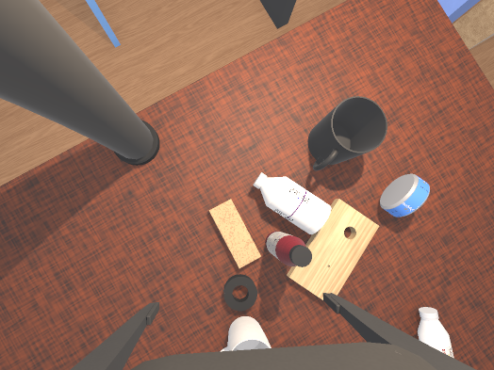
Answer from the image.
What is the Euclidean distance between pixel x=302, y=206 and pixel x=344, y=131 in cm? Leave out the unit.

21.2

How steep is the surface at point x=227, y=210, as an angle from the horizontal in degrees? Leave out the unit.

0

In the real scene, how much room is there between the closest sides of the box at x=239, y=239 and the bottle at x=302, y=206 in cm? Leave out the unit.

5.1

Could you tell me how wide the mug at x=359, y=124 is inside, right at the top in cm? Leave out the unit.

9.3

